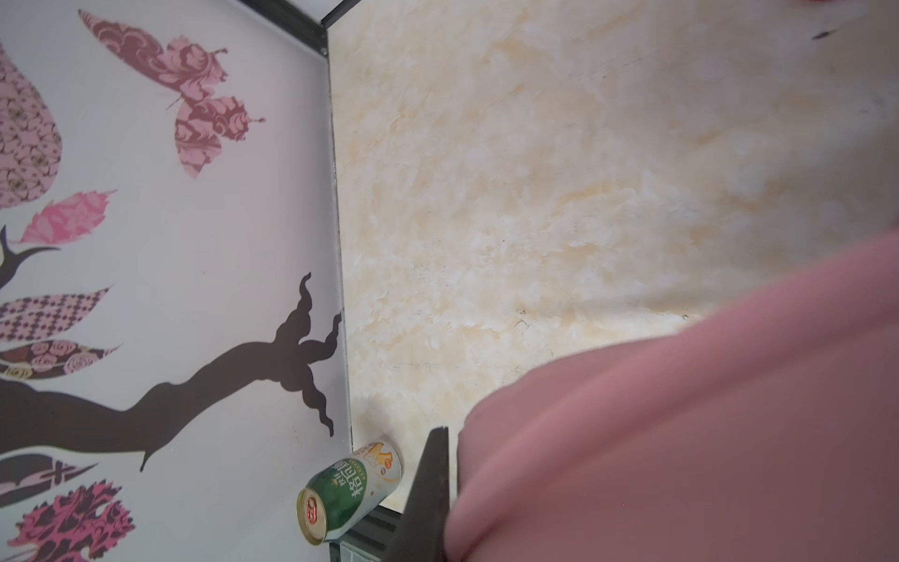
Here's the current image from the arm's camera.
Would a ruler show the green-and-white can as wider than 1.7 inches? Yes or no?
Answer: yes
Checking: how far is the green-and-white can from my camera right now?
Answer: about 14.0 inches
